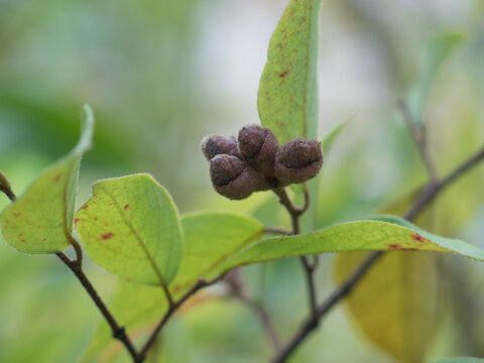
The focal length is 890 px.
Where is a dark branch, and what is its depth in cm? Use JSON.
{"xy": [296, 231], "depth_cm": 13.7}
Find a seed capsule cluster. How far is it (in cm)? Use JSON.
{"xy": [258, 161], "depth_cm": 12.3}
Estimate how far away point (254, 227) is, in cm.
14.9
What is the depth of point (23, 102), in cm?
24.1
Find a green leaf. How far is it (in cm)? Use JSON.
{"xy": [132, 229], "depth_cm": 13.0}
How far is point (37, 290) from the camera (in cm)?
22.7
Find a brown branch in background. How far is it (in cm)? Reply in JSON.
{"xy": [418, 139], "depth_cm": 18.4}
